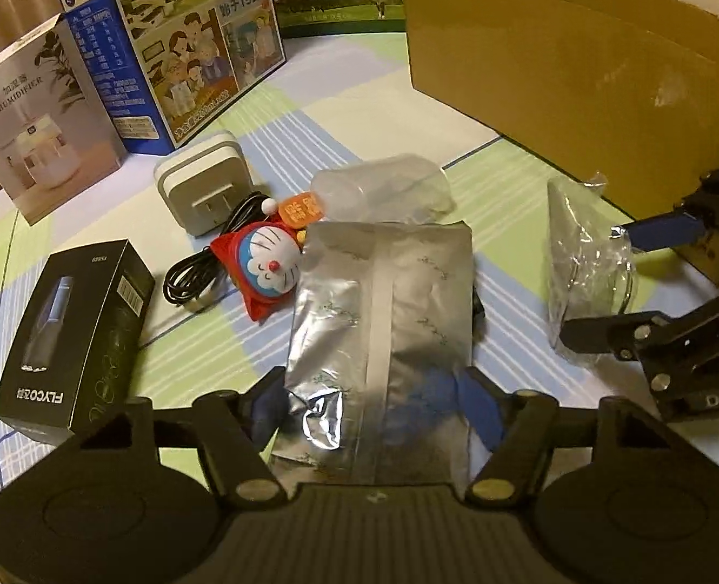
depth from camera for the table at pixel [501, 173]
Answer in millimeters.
~281 mm

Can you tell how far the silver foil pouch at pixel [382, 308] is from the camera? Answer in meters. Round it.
~0.16 m

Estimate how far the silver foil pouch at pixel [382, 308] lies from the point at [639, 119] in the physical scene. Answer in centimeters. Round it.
~19 cm

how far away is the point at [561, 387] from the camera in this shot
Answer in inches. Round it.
~7 in

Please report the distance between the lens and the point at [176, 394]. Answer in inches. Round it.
~8 in

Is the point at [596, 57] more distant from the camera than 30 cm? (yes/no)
No

